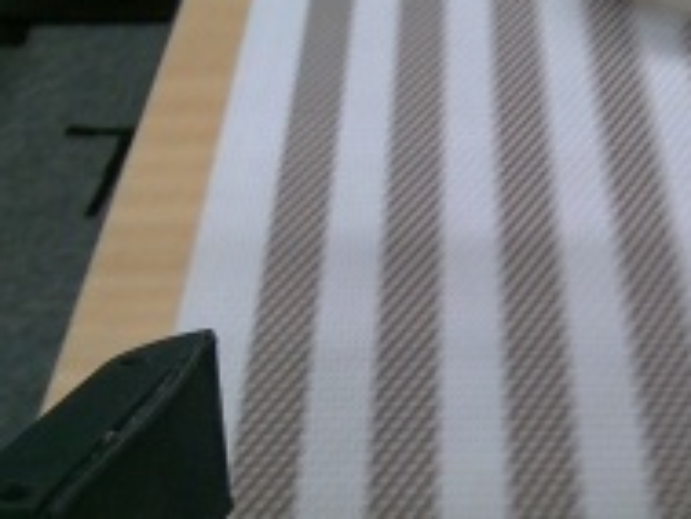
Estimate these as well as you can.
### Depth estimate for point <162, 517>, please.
77 millimetres.

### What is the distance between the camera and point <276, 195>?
168 millimetres.

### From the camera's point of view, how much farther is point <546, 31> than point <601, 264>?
43 millimetres.

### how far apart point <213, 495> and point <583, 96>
125 millimetres.

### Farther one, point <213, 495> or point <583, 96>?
Point <583, 96>.

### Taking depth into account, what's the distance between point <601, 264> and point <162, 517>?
98 millimetres.

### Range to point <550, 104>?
173 millimetres.

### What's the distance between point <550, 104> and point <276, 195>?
63 millimetres.

